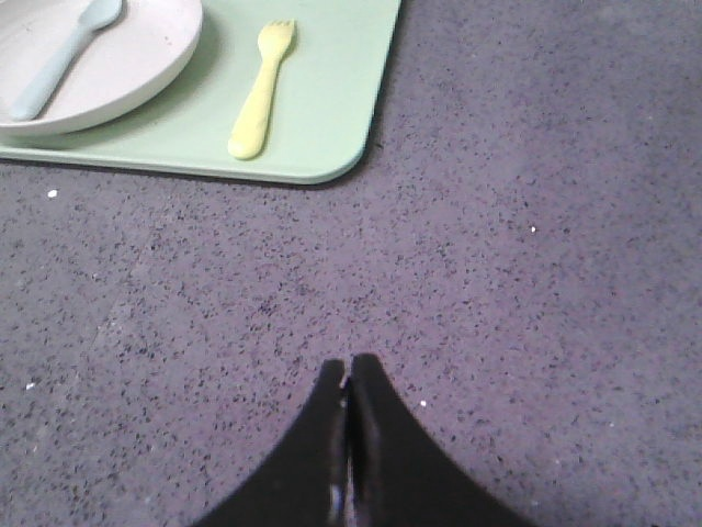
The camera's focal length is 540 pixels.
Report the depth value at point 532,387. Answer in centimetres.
The depth is 24.6 centimetres.

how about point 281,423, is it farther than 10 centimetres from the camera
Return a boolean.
true

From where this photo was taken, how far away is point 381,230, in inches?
Estimated at 12.1 inches.

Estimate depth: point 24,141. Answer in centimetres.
36.8 centimetres from the camera.

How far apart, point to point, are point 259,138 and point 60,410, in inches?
Somewhere around 7.6 inches.

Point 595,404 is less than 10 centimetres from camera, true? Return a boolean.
false

